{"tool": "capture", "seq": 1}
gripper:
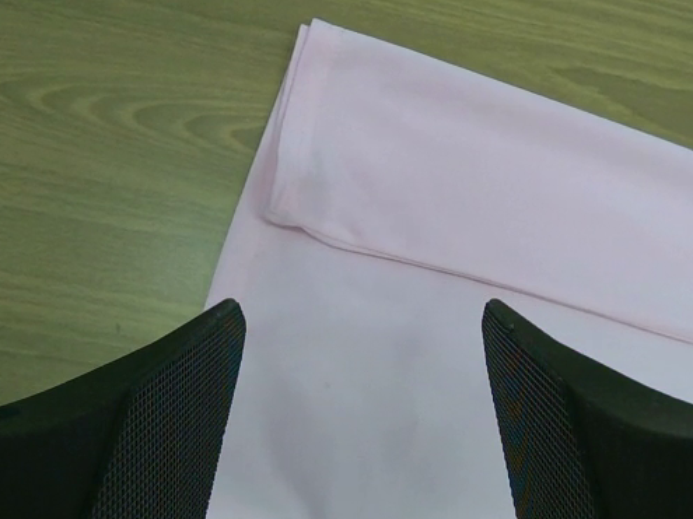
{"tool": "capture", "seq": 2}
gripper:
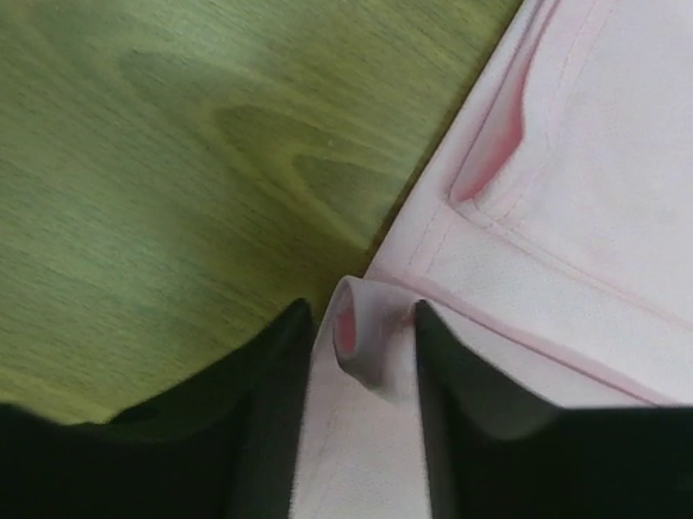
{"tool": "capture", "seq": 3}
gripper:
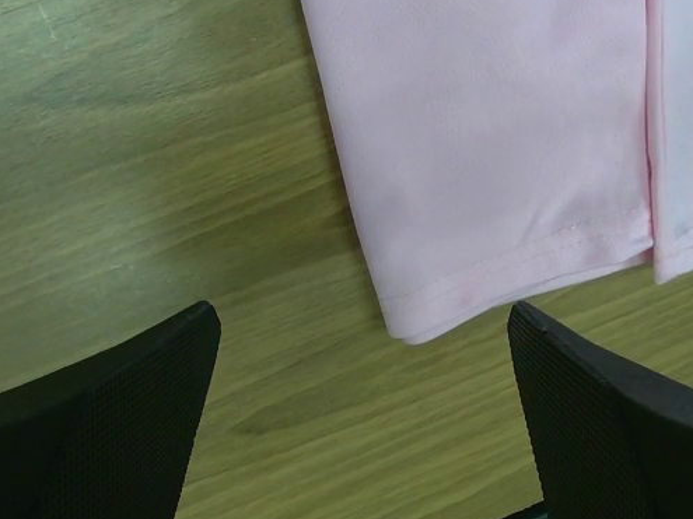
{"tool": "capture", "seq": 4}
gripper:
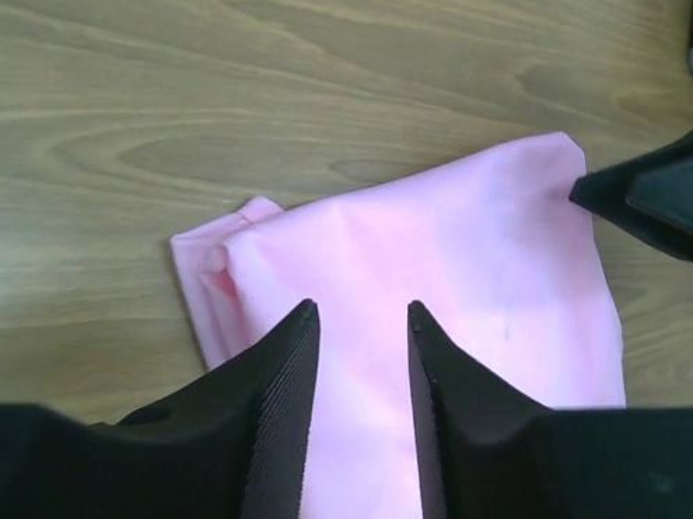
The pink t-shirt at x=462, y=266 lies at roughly 29 cm from the camera.
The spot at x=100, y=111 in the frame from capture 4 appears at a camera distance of 22 cm.
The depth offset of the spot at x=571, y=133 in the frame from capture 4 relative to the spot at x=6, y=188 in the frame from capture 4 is 16 cm.
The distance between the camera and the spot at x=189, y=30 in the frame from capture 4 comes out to 24 cm.
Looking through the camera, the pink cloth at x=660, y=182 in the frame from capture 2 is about 17 cm away.
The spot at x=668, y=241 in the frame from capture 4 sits 27 cm from the camera.
